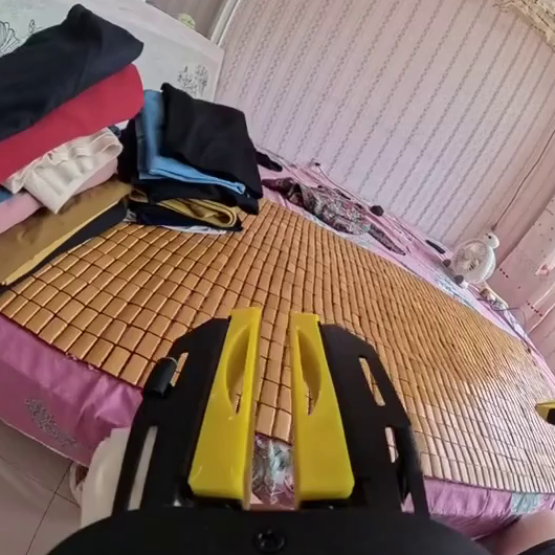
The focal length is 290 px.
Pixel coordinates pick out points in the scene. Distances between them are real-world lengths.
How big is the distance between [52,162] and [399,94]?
2.187 m

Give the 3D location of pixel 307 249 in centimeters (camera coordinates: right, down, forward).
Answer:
(8.9, -8.4, 88.4)

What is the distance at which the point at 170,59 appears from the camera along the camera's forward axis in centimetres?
126.7

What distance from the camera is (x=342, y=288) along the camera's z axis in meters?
0.777

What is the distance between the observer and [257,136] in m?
2.065

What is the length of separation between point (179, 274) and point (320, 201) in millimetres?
850

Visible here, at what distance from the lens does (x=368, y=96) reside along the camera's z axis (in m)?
1.843

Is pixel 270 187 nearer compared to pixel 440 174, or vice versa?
pixel 270 187

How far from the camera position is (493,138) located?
1.808 m

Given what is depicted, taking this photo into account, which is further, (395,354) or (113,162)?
(395,354)

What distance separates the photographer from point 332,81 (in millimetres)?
1819

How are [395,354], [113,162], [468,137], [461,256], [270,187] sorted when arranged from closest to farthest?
[113,162], [395,354], [270,187], [461,256], [468,137]

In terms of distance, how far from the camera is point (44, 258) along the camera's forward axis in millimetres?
395

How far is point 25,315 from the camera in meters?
0.318

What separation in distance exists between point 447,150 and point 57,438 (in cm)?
258.0

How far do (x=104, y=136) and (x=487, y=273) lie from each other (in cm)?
171.9

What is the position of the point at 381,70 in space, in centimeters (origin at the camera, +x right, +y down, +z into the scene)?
(71.4, -146.7, 173.4)

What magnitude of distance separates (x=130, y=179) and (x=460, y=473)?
0.838 metres

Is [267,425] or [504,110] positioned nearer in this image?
[267,425]

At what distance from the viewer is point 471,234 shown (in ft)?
7.294

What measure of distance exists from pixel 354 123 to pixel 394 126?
0.961 feet

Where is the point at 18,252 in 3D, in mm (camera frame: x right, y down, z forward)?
(-381, -47, 337)

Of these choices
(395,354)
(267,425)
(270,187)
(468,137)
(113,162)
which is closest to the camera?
(267,425)
